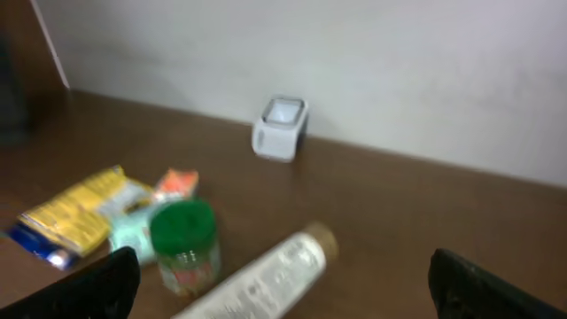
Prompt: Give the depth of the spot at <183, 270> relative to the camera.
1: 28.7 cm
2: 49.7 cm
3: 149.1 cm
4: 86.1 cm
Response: 1

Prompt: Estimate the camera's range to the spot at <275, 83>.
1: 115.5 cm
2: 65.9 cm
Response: 2

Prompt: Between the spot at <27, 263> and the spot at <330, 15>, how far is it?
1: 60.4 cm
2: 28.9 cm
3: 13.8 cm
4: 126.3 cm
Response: 1

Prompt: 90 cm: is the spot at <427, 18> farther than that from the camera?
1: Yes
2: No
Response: 2

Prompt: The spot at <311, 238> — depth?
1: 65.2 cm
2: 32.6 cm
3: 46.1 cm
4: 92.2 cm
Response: 2

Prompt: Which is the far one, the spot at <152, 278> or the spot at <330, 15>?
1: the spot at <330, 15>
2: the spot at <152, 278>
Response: 1

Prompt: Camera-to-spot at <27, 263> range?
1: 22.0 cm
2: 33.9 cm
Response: 2

